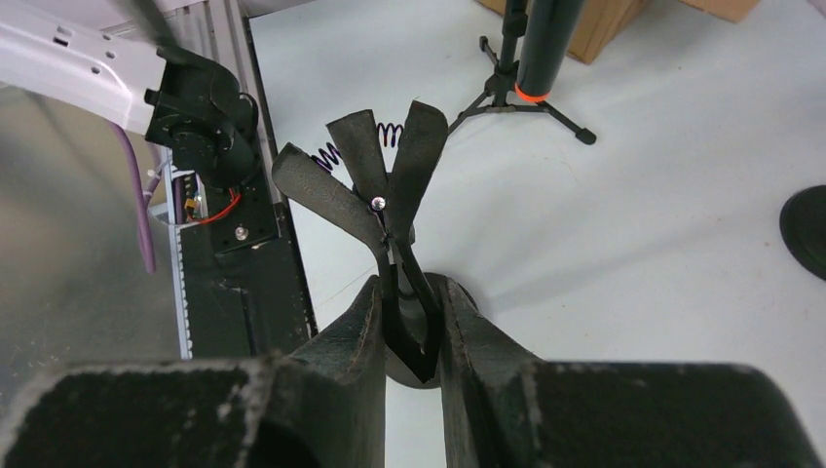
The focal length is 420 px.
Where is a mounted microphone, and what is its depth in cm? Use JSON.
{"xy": [557, 28], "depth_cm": 29.0}
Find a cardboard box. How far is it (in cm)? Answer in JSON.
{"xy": [603, 29], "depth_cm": 46.3}
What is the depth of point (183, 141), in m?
0.372
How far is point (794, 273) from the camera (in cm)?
40.4
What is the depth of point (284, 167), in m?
0.119
